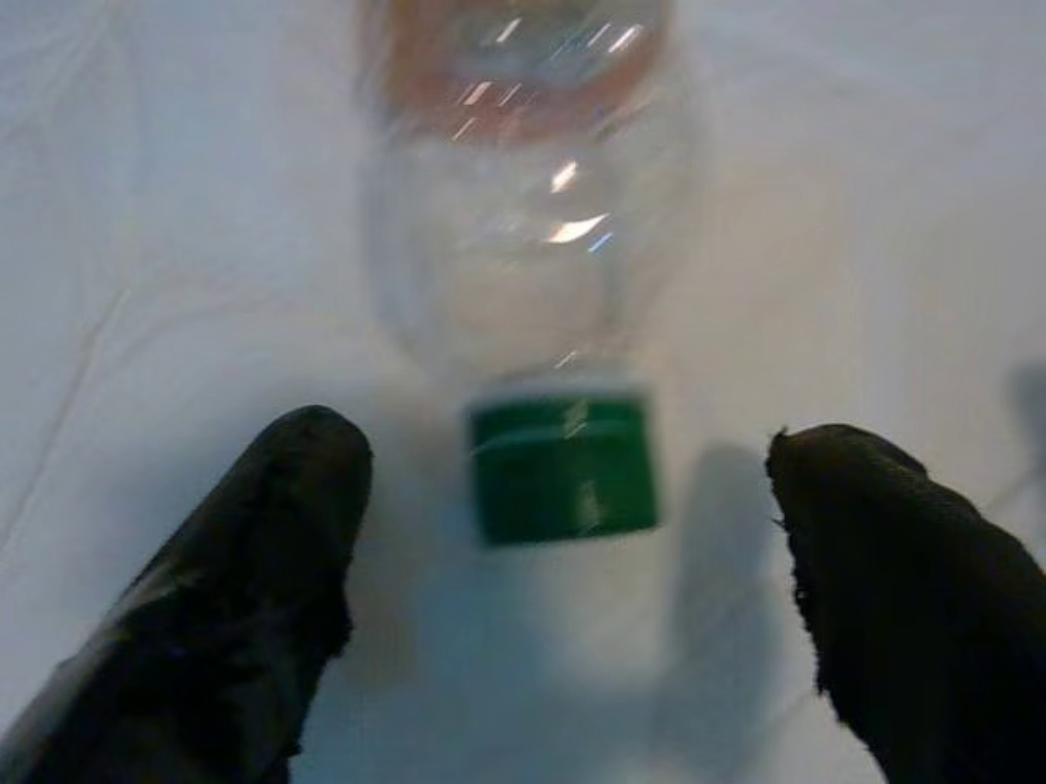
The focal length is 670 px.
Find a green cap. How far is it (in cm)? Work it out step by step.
Location: (561, 464)
Edge pixels: (475, 475), (649, 459)
Apparent size = sqrt((649 - 475)^2 + (475 - 459)^2) = 175 px
Physical size ≈ 2.8 cm
Depth = focal length * physical size / apparent size = 670 * 2.8 / 175 = 10.7 cm
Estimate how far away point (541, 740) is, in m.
0.111
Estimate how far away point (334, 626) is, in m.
0.083
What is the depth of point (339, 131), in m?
0.135
